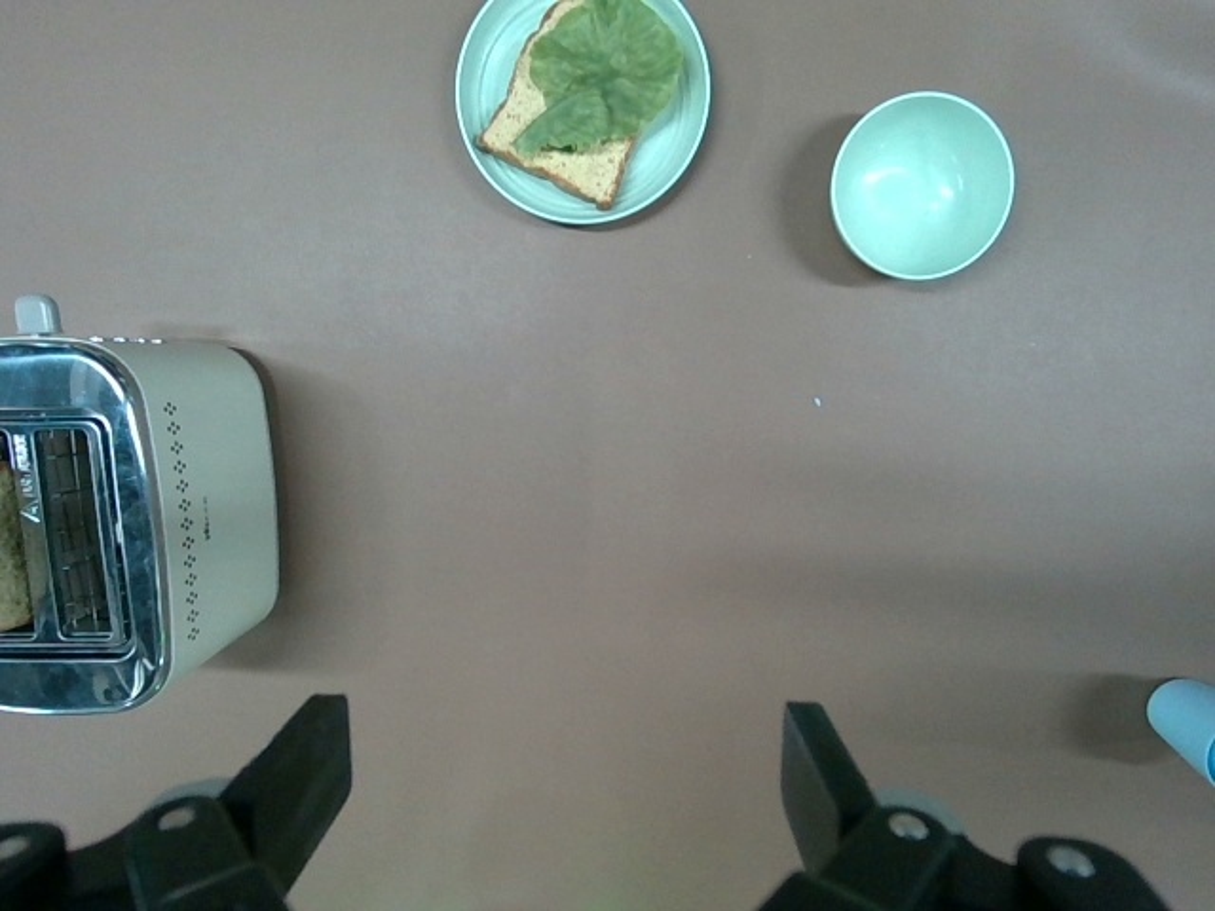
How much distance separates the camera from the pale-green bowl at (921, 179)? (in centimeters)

I'd say 58.3 cm.

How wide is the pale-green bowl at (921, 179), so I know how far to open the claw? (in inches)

I'd put it at 5.2 in.

